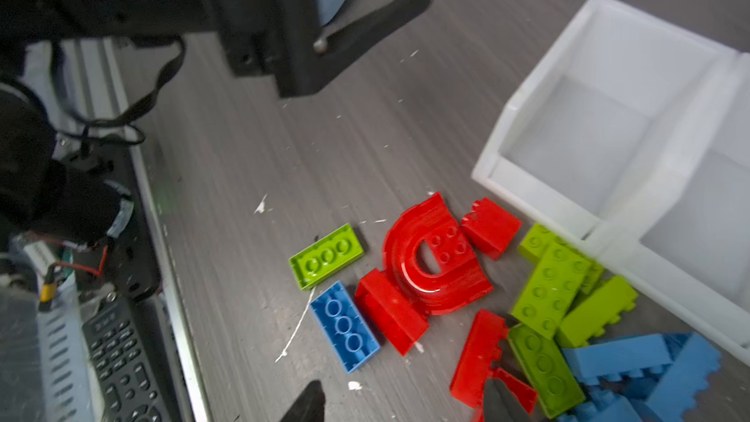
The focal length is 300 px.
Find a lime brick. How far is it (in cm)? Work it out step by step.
Location: (536, 351)
Endpoints: (526, 376), (562, 356)
Apparent span = √((562 − 526)² + (376 − 356)²) = 41 px
Real span ≈ 3.2 cm
Distance = focal length × real span ÷ apparent span = 300 × 3.2 ÷ 41 = 23.4 cm
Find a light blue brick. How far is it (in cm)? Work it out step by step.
Location: (661, 395)
Endpoints: (645, 418), (704, 338)
Apparent span = √((704 − 645)² + (418 − 338)²) = 99 px
Real span ≈ 6.8 cm
Distance = focal length × real span ÷ apparent span = 300 × 6.8 ÷ 99 = 20.6 cm
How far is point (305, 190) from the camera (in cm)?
31.6
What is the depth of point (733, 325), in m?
0.208
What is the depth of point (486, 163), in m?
0.260
